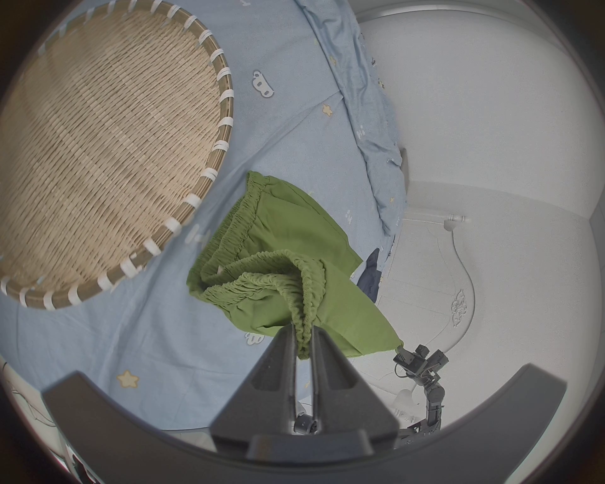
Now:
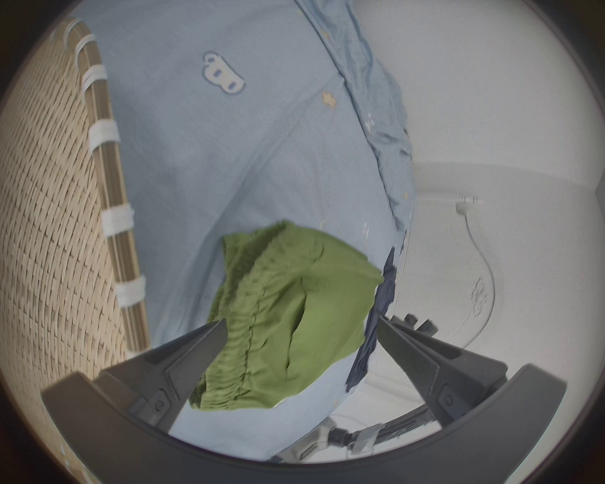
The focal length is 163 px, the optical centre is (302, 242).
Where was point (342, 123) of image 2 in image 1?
[336, 128]
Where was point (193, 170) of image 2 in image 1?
[240, 131]
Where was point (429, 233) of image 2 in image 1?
[416, 243]
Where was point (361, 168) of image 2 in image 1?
[349, 165]
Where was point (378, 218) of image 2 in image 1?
[362, 212]
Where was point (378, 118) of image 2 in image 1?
[369, 129]
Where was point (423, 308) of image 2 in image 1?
[404, 312]
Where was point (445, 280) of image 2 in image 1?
[427, 287]
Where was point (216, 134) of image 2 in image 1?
[255, 117]
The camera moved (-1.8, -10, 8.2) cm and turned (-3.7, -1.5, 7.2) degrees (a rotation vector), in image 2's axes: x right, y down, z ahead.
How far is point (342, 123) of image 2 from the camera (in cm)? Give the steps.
Same point in image 1: (336, 128)
Lens distortion: too large to triangulate
Depth by eye ≈ 26.8 cm
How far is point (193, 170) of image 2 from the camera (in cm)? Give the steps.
Same point in image 1: (240, 131)
Lens distortion: too large to triangulate
Depth by eye ≈ 10.3 cm
